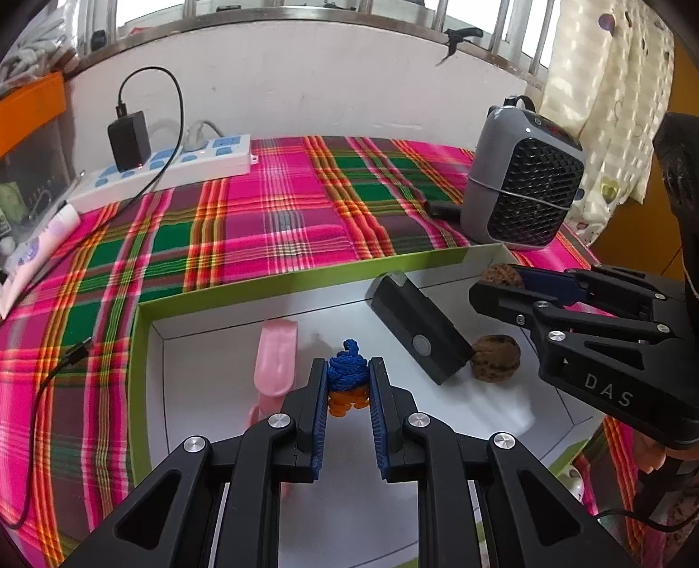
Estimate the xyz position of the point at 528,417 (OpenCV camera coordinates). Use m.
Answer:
(0.112, 0.082, 0.132)

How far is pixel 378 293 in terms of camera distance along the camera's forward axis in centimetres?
15.8

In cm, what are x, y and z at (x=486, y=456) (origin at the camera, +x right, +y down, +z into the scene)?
(4.0, 4.9, 6.2)

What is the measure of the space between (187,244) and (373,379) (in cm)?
18.0

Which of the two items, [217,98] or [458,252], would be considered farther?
[217,98]

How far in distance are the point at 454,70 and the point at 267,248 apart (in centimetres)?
48.9

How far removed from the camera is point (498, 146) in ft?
0.56

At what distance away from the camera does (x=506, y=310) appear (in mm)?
121

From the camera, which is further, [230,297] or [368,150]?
[368,150]

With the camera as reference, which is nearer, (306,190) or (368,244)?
(368,244)

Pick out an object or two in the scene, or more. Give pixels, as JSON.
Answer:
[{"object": "knotted cord", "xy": [346, 373]}]

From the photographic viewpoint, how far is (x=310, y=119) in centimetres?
40.8

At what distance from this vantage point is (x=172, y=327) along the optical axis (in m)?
0.13

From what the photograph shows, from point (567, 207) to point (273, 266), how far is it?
269 millimetres

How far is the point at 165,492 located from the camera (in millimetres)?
44

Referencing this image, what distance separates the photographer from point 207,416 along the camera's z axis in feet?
0.38

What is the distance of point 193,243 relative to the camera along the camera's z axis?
19.5 cm

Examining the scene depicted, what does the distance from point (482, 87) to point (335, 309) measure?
1.824ft
